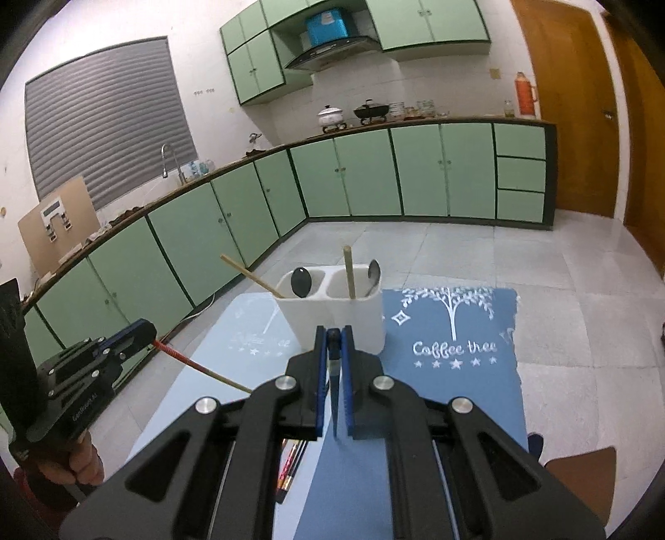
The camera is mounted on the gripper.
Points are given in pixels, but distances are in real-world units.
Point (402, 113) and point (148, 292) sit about 7 ft from each other.
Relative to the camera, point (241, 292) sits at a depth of 5 ft.
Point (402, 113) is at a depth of 5 ft.
